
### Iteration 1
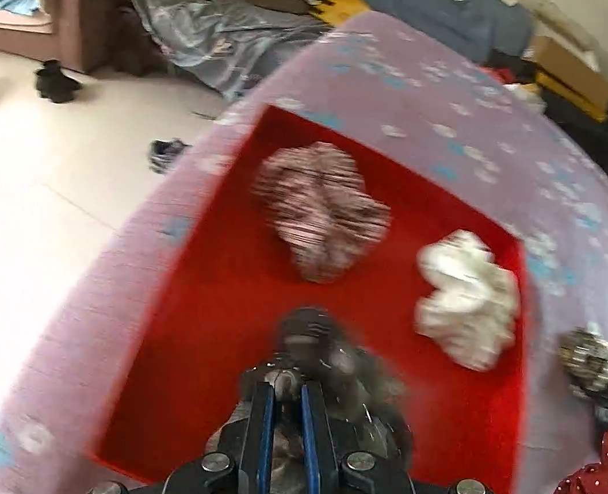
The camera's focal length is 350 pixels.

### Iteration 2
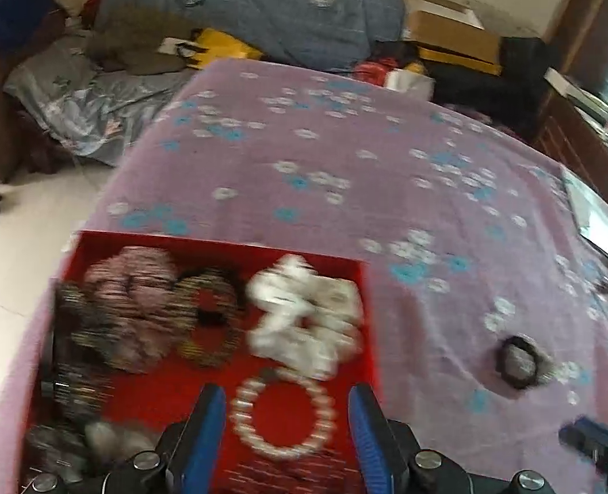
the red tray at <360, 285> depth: 27.8 centimetres
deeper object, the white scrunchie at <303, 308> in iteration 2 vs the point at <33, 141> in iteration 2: the point at <33, 141> in iteration 2
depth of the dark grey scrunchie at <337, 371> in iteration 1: 11.5 centimetres
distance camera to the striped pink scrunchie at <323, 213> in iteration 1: 20.2 centimetres
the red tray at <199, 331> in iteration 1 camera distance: 17.7 centimetres
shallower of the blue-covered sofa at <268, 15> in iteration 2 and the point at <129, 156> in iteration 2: the point at <129, 156> in iteration 2
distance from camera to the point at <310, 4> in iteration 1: 121.2 centimetres
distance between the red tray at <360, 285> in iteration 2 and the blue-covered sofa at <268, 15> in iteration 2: 146.7 centimetres
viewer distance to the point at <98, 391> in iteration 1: 14.9 centimetres
